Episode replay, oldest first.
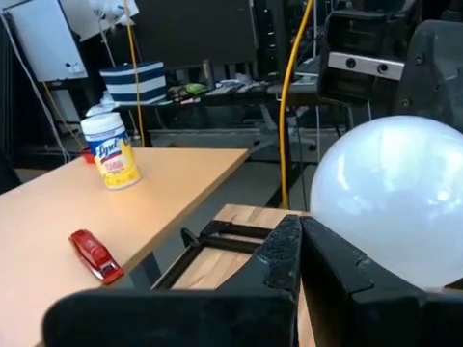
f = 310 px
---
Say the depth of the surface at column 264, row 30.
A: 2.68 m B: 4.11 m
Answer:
A
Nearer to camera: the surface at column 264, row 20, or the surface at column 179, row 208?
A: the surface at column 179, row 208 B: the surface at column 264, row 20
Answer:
A
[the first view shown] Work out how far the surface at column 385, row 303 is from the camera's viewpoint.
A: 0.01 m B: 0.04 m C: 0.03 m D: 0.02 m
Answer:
B
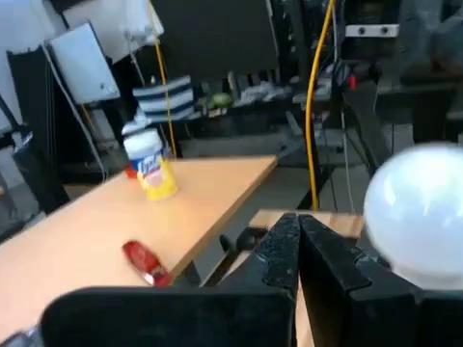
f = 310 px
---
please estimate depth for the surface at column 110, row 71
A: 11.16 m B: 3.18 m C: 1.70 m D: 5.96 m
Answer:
B
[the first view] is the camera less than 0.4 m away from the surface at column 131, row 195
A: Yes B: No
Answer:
B
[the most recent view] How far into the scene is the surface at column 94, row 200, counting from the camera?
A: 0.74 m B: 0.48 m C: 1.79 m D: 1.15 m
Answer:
D
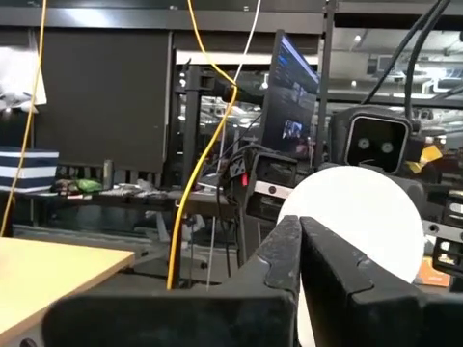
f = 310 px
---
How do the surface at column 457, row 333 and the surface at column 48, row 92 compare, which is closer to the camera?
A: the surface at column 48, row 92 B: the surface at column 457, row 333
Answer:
B
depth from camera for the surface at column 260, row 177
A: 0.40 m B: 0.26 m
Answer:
B
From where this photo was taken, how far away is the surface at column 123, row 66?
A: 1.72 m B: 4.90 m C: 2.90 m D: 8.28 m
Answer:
C
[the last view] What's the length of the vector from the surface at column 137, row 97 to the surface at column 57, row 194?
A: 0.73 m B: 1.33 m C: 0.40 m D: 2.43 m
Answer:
B
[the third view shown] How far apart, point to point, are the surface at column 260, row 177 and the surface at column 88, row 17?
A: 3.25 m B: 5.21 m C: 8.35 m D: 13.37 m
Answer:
A
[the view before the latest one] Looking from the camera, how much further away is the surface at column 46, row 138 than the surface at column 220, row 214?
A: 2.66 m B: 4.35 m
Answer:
A
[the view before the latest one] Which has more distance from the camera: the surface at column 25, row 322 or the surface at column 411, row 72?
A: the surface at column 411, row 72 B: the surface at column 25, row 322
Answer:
B
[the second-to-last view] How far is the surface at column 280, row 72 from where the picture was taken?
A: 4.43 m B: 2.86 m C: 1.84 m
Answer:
B
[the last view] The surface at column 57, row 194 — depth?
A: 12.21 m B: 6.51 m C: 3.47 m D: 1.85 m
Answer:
D
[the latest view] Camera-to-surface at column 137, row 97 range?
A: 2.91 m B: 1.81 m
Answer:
A
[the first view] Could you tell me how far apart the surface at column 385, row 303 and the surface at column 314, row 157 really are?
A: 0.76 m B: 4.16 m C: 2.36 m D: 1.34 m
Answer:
C
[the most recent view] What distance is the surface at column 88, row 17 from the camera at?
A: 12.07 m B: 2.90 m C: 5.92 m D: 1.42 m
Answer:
B
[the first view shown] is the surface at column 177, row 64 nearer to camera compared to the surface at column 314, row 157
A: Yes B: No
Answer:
B
